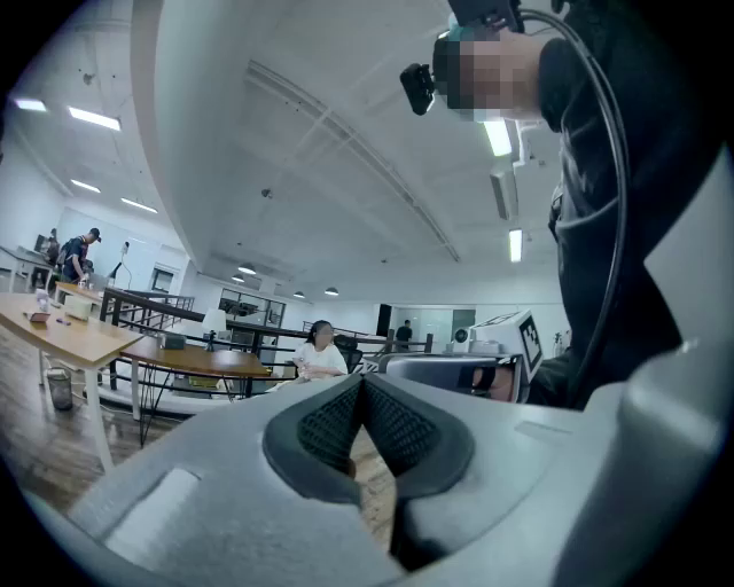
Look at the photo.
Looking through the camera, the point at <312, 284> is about 7347 mm away.
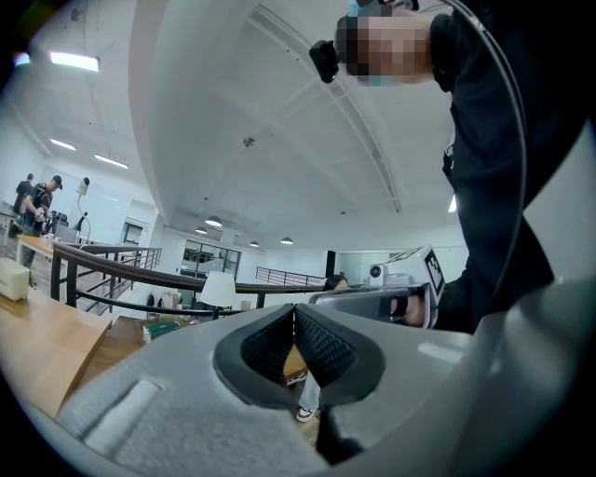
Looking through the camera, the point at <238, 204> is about 5215 mm away.
